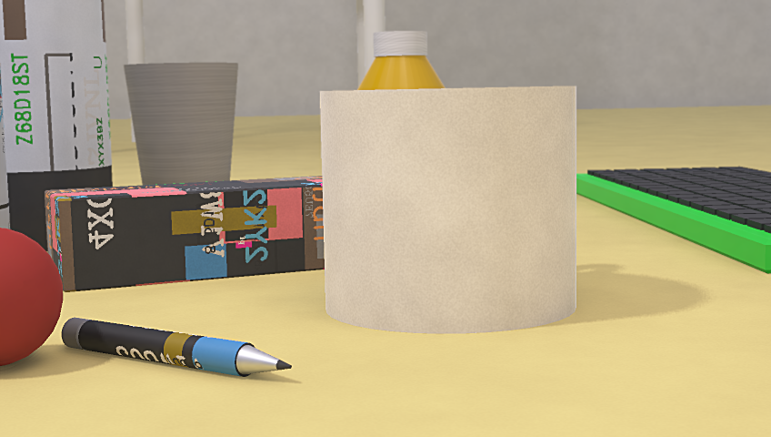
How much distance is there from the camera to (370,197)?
0.349m

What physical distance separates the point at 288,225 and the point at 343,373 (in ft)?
0.569

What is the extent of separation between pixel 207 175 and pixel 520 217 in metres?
0.338

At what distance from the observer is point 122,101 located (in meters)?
3.614

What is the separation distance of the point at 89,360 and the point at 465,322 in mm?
115

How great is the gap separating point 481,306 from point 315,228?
14.1 cm

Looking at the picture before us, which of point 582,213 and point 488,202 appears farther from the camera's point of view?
point 582,213

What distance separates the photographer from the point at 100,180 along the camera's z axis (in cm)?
56.7

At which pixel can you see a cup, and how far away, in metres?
[183, 120], 0.636 metres

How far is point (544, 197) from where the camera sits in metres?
0.350

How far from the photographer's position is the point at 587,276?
1.457 feet

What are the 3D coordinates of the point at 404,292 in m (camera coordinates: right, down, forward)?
(0.006, 0.023, 0.347)

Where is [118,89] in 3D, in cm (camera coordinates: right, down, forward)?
(-87.9, -42.4, 360.9)

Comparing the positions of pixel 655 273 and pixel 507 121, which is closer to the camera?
pixel 507 121

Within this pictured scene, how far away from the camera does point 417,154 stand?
0.340 m

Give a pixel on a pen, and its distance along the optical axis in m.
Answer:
[169, 347], 0.307 m

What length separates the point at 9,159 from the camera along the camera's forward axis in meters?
0.539

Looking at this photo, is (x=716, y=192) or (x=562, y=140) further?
(x=716, y=192)

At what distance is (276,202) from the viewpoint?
18.19 inches
